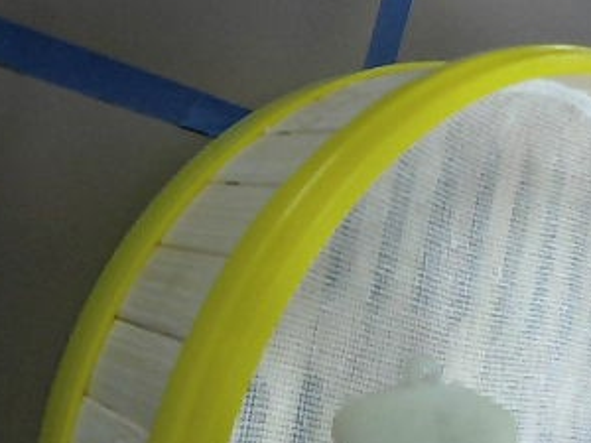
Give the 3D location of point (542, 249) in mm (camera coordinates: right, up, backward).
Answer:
(70, -8, -254)

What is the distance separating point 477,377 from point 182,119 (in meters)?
0.104

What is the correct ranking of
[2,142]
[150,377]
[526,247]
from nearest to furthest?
[150,377], [2,142], [526,247]

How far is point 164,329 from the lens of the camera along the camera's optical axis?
179 mm

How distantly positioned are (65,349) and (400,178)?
0.292ft

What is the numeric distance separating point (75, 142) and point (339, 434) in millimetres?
95

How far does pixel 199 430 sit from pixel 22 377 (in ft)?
0.213

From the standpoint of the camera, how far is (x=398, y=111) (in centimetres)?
17.5

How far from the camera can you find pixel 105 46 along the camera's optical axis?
0.208m

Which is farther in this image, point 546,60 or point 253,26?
point 253,26

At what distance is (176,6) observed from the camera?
0.712 ft

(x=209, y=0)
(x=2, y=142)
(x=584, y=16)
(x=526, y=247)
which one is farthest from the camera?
(x=584, y=16)

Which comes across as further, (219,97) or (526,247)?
(526,247)

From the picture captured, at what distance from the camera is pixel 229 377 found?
155 millimetres

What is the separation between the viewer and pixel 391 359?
22.8 centimetres

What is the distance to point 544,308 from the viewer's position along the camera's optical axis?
257mm

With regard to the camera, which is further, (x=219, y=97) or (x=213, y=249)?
(x=219, y=97)

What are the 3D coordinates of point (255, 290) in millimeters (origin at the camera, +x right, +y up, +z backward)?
(-7, -12, -158)

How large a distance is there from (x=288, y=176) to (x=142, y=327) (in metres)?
0.044

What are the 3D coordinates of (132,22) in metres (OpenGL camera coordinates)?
(-0.037, 0.046, -0.211)

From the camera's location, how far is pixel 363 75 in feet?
0.751

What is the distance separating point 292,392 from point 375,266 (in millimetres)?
37

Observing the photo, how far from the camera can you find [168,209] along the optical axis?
205mm
